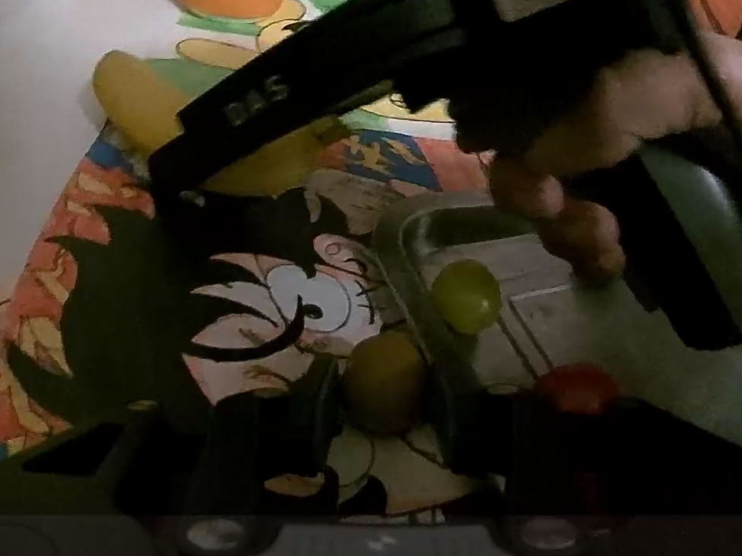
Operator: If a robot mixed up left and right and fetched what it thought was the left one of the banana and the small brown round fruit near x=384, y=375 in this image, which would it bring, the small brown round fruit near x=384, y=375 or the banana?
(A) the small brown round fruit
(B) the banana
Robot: A
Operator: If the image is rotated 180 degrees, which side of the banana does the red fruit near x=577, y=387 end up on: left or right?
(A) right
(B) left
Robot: B
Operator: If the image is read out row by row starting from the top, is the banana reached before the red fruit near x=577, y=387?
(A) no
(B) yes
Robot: B
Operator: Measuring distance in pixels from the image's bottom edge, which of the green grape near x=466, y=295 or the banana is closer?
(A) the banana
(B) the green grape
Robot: B
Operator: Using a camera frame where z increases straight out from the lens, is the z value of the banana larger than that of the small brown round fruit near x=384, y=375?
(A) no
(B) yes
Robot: B
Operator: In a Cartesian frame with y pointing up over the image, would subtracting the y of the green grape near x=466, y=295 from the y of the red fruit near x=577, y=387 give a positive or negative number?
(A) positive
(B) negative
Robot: B
